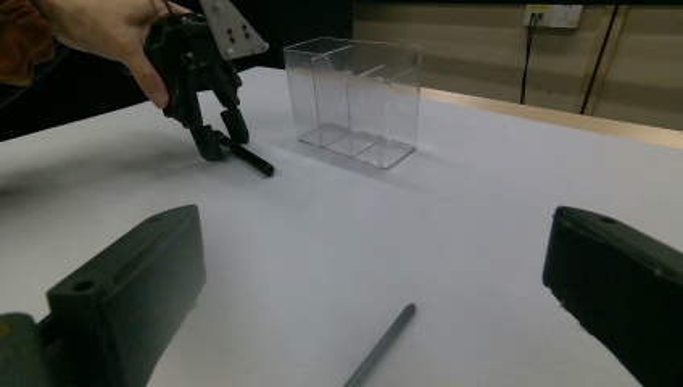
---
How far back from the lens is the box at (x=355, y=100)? 313 mm, roughly.
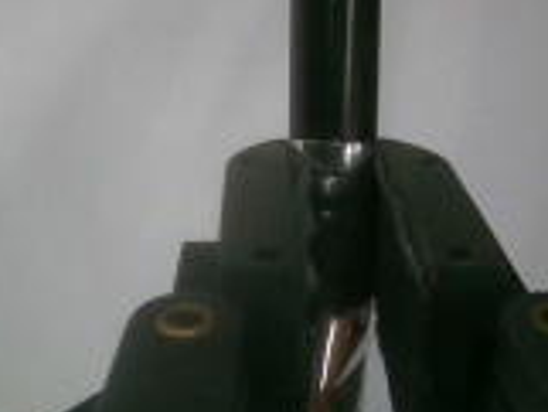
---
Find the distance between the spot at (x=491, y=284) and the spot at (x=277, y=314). My estimate is 20 mm.
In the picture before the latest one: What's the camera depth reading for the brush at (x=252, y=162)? Looks like 348 mm.
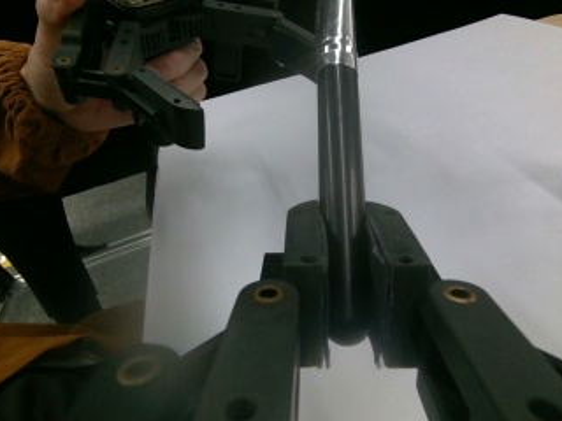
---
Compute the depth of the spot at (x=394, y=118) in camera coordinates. Roughly 367 mm.
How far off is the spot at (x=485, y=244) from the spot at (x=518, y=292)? I'd say 37 mm.
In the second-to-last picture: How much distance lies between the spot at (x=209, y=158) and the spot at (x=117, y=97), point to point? Estimated: 30 mm.
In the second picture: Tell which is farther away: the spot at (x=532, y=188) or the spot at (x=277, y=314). That's the spot at (x=532, y=188).
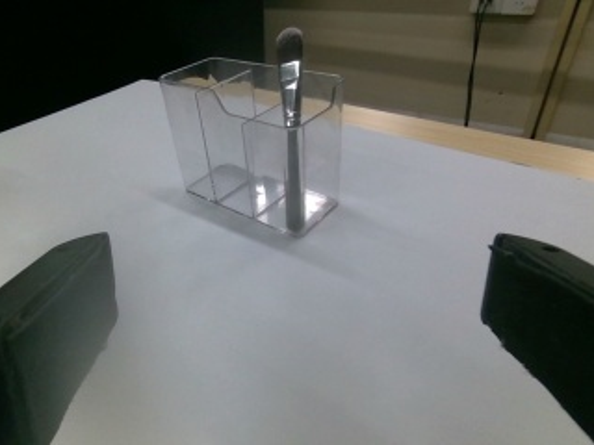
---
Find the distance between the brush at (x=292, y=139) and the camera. About 246 mm.
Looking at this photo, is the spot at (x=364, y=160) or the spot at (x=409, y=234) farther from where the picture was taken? The spot at (x=364, y=160) is farther.
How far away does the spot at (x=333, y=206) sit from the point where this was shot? It's roughly 316 mm from the lens.
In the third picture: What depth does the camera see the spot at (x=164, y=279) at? Close to 271 mm.
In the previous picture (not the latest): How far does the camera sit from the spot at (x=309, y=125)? 394 mm, roughly.
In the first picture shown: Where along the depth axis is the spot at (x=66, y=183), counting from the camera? 355 mm, roughly.
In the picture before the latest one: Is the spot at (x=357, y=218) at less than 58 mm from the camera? No
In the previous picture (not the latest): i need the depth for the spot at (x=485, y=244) Depth: 227 mm.
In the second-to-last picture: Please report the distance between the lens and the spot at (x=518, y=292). I'd say 198 mm.
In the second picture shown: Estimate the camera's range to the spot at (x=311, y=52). The depth is 83 mm.
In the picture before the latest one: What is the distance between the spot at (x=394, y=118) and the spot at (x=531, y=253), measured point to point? About 196 mm, straight-line.
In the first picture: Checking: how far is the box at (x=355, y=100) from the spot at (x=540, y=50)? The distance is about 1291 mm.
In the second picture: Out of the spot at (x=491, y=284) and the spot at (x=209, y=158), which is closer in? the spot at (x=491, y=284)
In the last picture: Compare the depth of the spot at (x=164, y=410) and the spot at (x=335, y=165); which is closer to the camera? The nearer one is the spot at (x=164, y=410).
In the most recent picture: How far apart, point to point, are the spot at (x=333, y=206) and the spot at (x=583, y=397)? Best guess: 246 mm.
